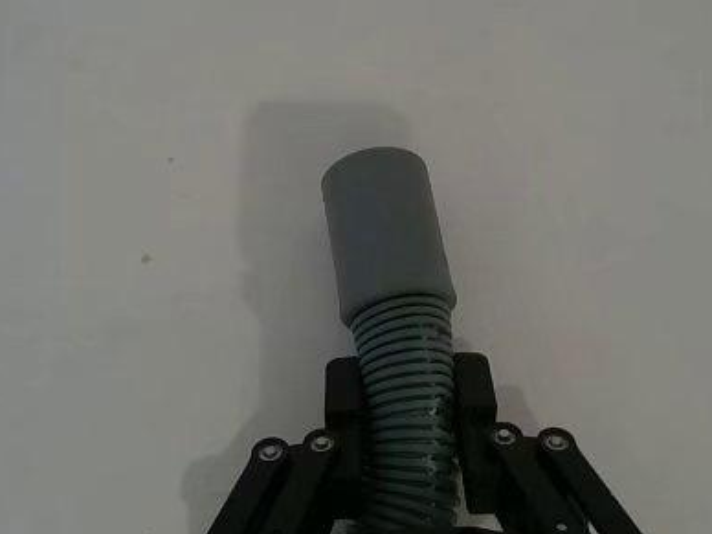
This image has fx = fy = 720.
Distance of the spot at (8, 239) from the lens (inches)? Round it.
8 in
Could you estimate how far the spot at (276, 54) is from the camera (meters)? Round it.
0.23 m
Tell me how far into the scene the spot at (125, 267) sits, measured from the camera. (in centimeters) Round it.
21 cm
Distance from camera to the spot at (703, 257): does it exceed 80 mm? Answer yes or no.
yes
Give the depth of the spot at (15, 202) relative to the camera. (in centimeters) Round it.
21 cm
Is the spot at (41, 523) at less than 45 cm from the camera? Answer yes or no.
yes
